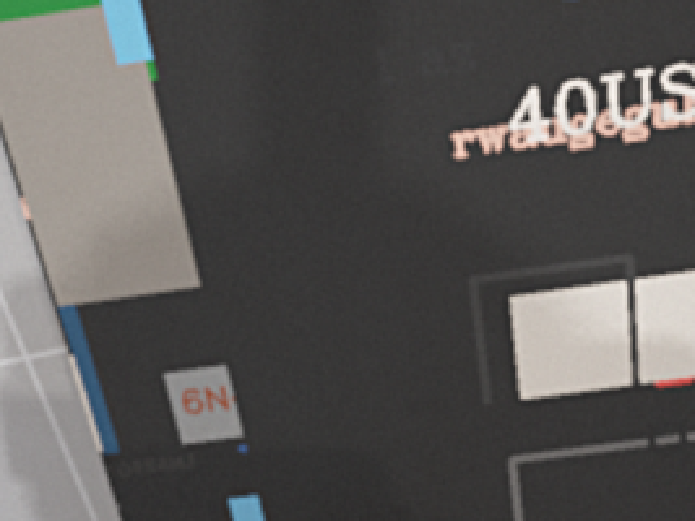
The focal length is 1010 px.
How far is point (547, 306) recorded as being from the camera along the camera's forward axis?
142 mm

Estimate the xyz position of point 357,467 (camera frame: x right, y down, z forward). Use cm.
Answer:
(0.2, 3.2, 15.2)

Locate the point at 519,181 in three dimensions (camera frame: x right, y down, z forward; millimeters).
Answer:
(23, -11, 135)

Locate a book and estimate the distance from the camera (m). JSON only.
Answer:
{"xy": [519, 238], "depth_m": 0.138}

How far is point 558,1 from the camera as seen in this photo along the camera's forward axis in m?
0.13

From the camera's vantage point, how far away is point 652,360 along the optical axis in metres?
0.14

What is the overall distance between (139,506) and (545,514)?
0.208 ft

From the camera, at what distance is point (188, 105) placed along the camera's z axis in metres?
0.13

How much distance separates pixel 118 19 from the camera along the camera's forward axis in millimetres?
127

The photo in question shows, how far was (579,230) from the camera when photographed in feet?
0.45

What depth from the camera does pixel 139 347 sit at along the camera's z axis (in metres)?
0.14

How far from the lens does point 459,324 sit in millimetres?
143
